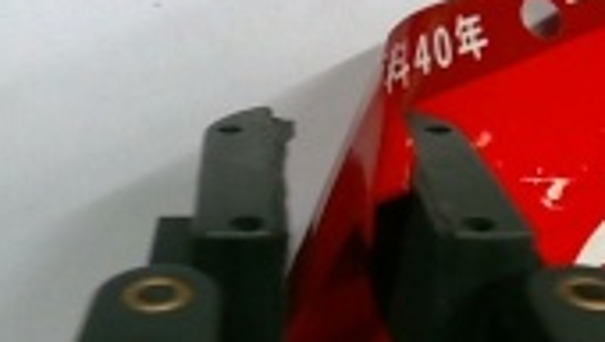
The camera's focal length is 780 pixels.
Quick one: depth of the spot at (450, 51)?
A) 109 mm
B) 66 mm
A)
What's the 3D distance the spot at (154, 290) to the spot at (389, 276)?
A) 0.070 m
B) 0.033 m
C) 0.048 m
B)
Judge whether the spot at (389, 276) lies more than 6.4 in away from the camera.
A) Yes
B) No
B)
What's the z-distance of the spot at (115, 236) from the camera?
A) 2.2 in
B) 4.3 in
B)
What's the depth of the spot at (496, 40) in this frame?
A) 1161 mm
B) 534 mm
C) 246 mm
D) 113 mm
D)
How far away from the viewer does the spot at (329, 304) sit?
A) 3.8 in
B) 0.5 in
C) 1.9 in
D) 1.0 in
A)
